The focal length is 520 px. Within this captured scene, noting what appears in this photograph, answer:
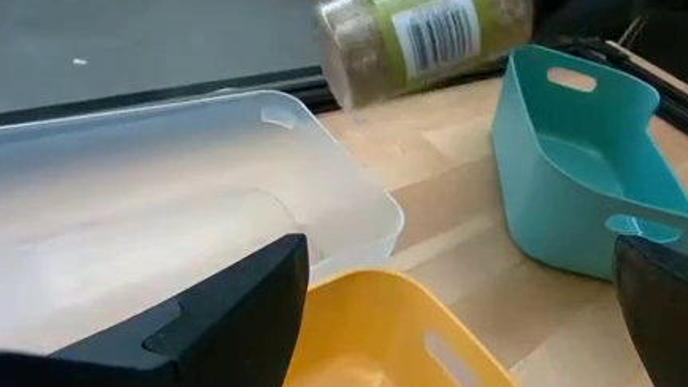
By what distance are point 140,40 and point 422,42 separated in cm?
230.8

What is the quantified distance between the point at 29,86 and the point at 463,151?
73.45 inches

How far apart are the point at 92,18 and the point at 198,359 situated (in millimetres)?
2582

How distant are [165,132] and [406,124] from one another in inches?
8.30

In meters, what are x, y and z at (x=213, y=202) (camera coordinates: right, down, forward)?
(-0.079, 0.005, 0.326)

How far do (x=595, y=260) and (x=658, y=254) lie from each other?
26.4 centimetres

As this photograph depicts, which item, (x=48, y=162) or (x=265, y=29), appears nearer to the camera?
(x=48, y=162)

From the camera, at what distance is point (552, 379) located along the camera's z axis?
0.912ft

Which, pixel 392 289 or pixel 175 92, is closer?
pixel 392 289

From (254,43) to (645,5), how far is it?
2.401m

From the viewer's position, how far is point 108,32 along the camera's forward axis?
2.225 m

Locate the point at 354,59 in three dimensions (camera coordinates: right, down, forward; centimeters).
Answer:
(0.4, -4.9, 18.6)

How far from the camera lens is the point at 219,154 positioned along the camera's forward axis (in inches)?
13.62

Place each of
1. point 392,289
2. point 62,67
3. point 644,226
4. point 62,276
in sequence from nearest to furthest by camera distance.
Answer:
point 392,289 → point 62,276 → point 644,226 → point 62,67

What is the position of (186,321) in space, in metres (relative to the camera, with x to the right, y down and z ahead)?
(-0.021, 0.017, 0.071)

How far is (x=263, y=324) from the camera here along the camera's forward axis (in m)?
0.087

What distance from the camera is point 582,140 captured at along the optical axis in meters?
0.471

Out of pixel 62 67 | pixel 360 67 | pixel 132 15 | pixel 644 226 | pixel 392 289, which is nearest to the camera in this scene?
pixel 360 67

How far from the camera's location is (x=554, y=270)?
13.50 inches

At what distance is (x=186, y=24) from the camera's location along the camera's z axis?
242.3cm

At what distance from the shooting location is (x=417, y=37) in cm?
18.7

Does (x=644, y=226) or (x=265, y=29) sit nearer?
(x=644, y=226)

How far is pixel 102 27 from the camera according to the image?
225.0cm
